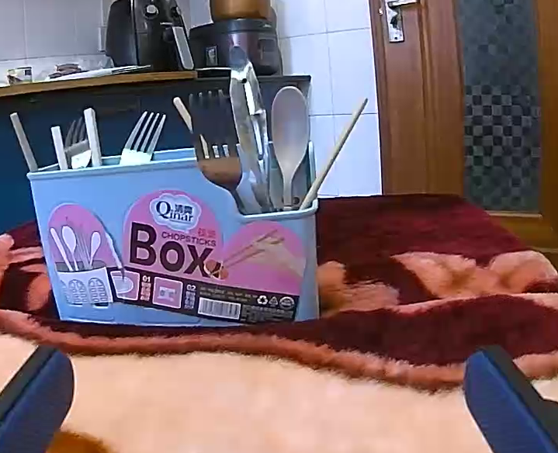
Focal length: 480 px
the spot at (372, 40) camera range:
59.0 inches
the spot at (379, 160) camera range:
63.3 inches
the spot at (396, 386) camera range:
8.4 inches
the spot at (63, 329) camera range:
11.3 inches
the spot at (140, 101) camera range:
41.1 inches
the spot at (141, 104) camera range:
41.3 inches
